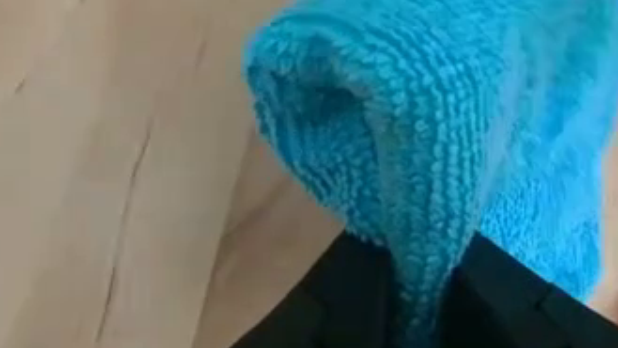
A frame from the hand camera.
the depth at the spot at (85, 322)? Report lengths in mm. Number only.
173

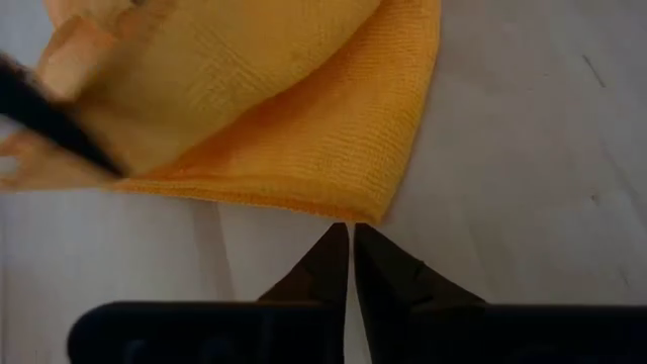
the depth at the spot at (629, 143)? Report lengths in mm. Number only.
110

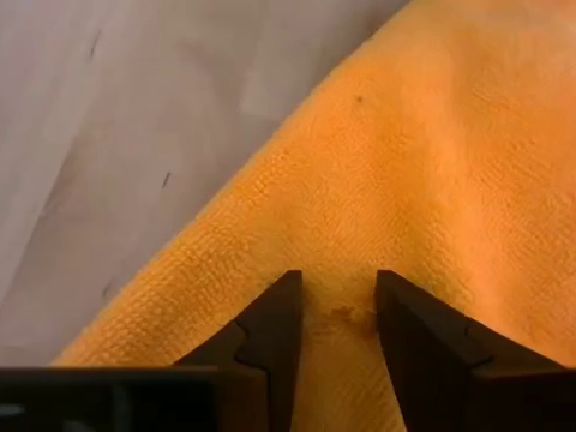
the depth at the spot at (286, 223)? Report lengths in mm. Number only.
115

